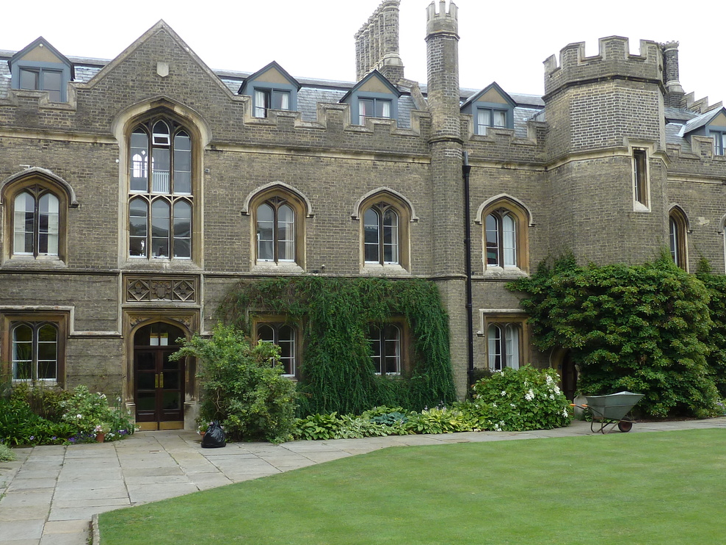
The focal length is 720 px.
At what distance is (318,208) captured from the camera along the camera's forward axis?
59.7ft

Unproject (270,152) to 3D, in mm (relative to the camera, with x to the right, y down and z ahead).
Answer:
(-2282, -2954, 18011)

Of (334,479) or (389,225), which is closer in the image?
(334,479)

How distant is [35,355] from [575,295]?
12936mm

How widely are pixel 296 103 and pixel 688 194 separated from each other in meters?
11.7

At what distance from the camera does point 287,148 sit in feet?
59.4

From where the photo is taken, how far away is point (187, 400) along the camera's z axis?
17.3 meters

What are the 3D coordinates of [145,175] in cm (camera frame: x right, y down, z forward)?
(-518, -229, 1738)

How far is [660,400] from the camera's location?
17.3 m

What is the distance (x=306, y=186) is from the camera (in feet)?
59.7

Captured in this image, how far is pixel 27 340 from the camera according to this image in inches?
635

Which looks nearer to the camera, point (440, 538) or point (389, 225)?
point (440, 538)

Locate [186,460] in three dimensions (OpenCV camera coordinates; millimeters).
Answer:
(-2951, 3143, 12000)

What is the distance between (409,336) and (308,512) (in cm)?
1096

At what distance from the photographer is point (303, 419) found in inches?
636

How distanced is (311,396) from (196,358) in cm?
287

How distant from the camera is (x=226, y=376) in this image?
589 inches

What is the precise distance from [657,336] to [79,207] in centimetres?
1389

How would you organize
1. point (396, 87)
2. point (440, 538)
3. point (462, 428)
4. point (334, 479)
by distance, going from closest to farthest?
point (440, 538)
point (334, 479)
point (462, 428)
point (396, 87)

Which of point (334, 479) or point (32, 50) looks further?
point (32, 50)

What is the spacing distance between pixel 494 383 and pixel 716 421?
522 centimetres

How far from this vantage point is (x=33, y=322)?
1617 centimetres

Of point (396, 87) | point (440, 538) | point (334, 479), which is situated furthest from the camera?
point (396, 87)
